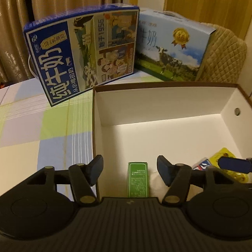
- distance camera the matt white card box located at (x=173, y=109)
In cm, please. Digits only.
= 31.1
- Which of the two, the spot at pixel (x=157, y=141) or the spot at pixel (x=145, y=174), is further from the camera?
= spot at pixel (x=157, y=141)
- Could you estimate how far the woven checked cloth located at (x=26, y=125) is from the camera, in cm? Digits only.
= 32.1
- How far apart, point to point, are the matt white card box located at (x=173, y=109) and the woven checked cloth located at (x=26, y=125), in cm? Digits only.
= 37.2
- Please report the distance between the lens and the spot at pixel (x=183, y=99). In cm, please. Digits only.
= 28.7
